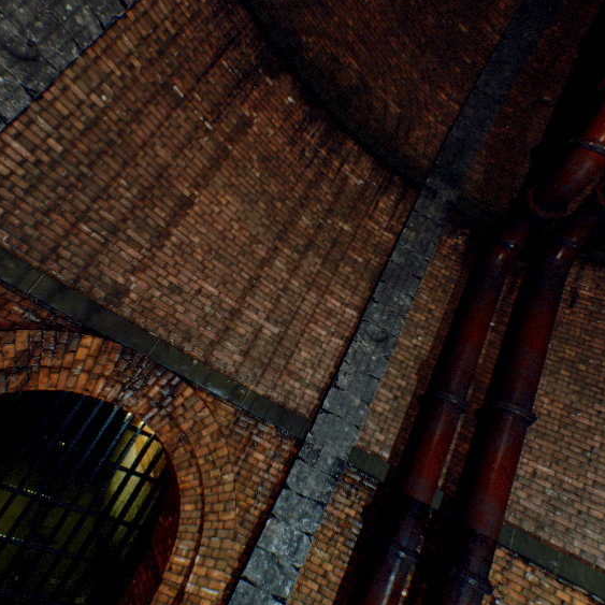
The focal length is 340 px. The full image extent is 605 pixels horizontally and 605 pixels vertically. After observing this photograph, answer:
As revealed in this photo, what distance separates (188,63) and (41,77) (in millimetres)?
1883

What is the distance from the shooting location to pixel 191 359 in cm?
454

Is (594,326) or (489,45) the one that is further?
(489,45)

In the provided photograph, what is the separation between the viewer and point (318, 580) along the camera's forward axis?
448 centimetres

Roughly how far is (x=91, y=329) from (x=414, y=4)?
8.04 meters

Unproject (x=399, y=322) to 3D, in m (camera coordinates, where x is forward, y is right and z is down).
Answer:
(5.57, 1.57, 0.34)

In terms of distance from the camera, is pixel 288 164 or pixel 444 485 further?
pixel 288 164

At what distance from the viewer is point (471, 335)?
5.17 m

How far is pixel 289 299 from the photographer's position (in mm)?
5370

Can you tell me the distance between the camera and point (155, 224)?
4.51m

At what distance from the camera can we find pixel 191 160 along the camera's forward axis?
4.80 meters

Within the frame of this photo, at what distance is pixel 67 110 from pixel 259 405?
4.18 meters

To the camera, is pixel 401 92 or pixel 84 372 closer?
pixel 84 372

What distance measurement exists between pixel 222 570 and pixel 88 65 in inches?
243

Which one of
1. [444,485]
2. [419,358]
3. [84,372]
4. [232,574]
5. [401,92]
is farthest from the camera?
[401,92]

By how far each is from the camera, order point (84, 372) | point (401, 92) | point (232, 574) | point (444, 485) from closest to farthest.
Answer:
point (84, 372) < point (232, 574) < point (444, 485) < point (401, 92)

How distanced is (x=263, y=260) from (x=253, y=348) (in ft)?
4.44

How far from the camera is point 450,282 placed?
20.2 ft

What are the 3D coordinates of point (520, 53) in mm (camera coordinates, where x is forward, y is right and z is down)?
(6957, 4328, -4935)

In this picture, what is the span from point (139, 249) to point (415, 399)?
4553 millimetres

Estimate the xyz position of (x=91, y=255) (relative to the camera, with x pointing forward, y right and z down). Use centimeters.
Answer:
(408, -248, -55)

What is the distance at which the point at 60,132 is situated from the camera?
3.84 metres

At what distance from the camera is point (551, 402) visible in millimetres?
5263
